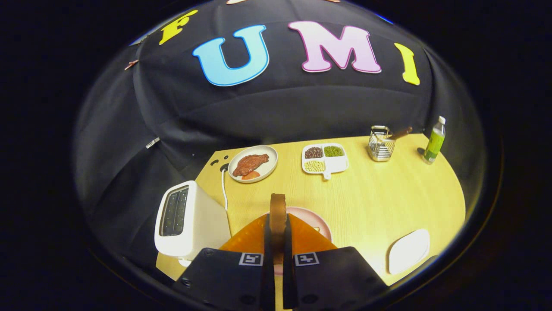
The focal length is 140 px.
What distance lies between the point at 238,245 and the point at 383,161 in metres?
0.49

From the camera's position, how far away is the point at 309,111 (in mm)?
538

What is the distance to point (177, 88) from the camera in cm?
48.6

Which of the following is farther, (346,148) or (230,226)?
(346,148)

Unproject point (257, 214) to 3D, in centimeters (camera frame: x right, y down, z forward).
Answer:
(-6.4, 16.9, 36.7)

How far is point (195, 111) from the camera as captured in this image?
0.60m

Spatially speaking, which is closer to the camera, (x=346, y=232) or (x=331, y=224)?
(x=346, y=232)

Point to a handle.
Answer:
(401, 133)

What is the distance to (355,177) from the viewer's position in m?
0.38

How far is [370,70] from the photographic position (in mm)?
353

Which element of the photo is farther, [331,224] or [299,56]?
[299,56]

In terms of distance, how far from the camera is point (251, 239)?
91 millimetres

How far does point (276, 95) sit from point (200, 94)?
36.9 cm

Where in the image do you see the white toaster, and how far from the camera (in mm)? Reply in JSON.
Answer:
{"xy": [185, 220], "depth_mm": 187}

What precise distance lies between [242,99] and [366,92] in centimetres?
52.4

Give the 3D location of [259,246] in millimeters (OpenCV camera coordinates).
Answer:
(-15, 68, 81)

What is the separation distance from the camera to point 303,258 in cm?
6.2

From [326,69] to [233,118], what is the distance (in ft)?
1.56

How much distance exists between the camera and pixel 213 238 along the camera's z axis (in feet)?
0.72

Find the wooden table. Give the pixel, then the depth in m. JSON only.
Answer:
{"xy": [388, 194], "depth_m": 0.293}

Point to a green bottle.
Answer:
(434,140)

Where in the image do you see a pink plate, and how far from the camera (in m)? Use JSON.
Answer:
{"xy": [319, 221], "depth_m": 0.288}
